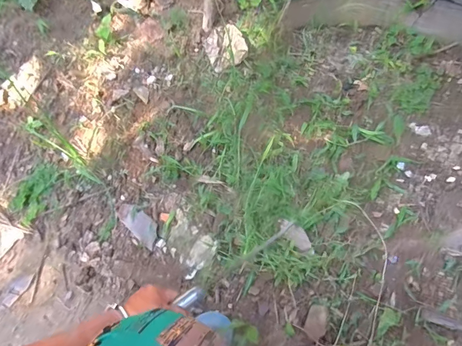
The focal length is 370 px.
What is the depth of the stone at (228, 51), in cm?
89.9
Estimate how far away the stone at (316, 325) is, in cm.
60.4
